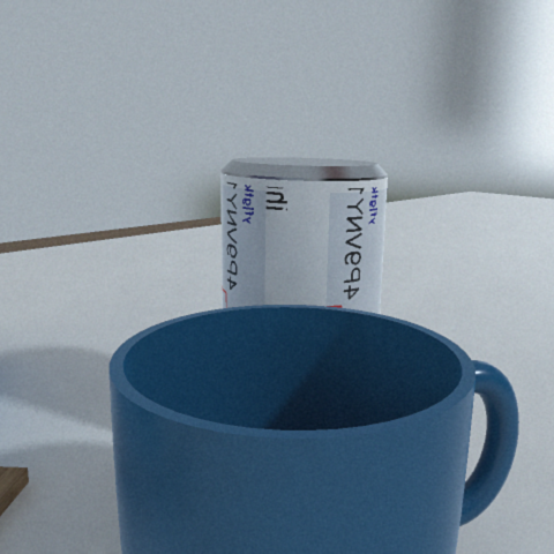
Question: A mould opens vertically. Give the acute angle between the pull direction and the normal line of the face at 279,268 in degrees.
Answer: 90°

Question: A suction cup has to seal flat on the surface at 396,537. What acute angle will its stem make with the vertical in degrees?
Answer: 89°

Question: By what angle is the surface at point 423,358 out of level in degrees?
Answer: 90°

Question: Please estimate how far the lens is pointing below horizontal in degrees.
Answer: 13°

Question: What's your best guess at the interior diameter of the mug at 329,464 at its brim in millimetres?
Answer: 87 mm

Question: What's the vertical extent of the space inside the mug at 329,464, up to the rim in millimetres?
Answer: 73 mm

